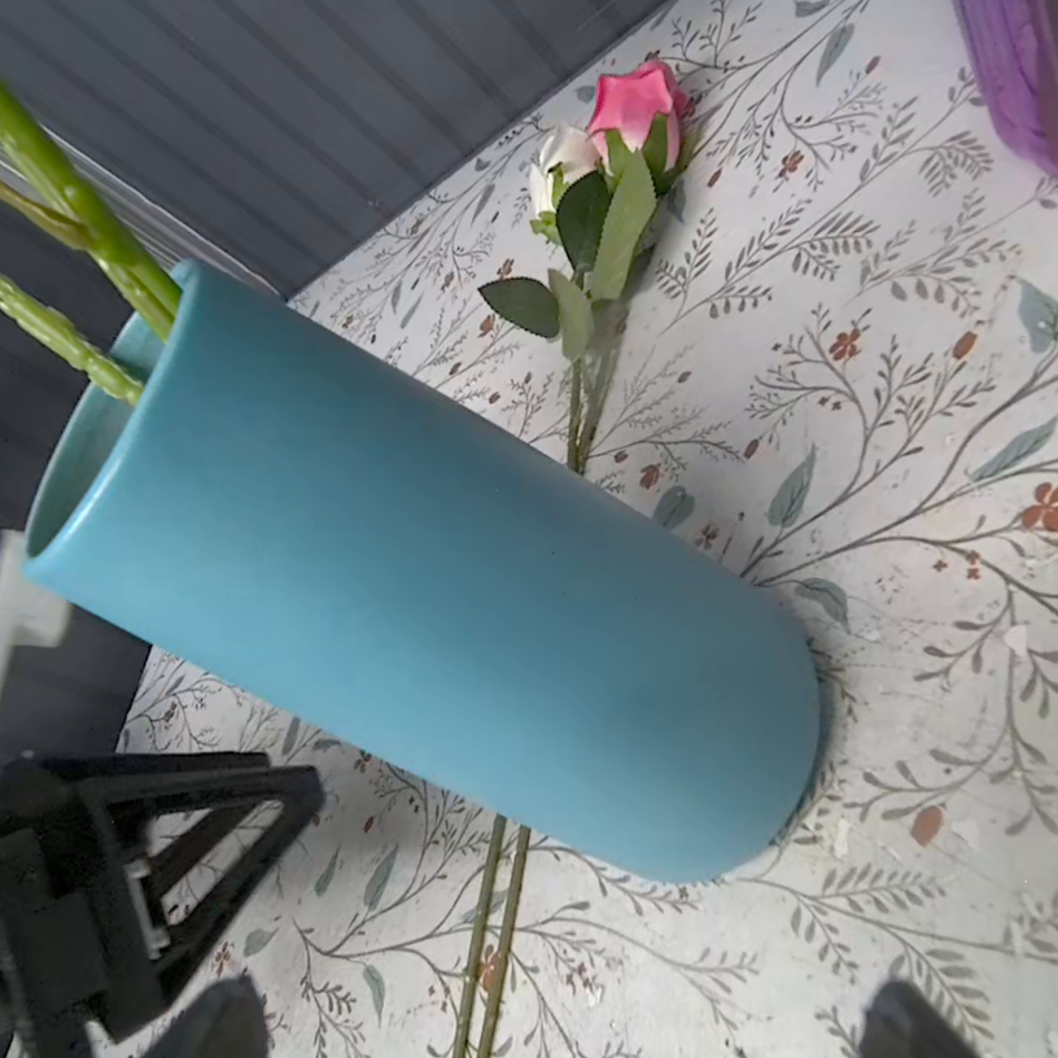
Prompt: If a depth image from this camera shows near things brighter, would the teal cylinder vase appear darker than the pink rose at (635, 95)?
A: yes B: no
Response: B

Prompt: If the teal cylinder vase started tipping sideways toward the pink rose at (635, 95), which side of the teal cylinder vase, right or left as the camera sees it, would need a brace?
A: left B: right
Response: B

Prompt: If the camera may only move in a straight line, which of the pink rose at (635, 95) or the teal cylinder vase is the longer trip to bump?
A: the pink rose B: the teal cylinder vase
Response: A

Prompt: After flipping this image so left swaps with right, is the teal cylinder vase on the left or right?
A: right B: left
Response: A

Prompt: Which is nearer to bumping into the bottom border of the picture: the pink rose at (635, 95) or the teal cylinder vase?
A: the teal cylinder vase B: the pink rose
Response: A

